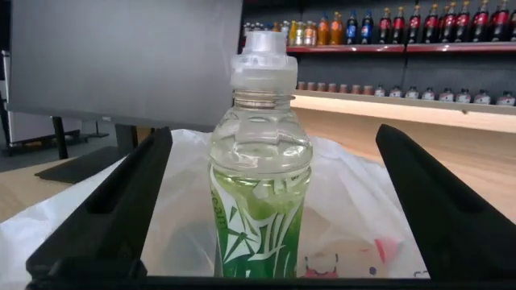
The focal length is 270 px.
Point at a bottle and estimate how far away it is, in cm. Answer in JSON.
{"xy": [259, 171], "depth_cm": 14.8}
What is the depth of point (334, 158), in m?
0.275
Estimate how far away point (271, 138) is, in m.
0.150
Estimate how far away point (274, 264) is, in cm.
17.3
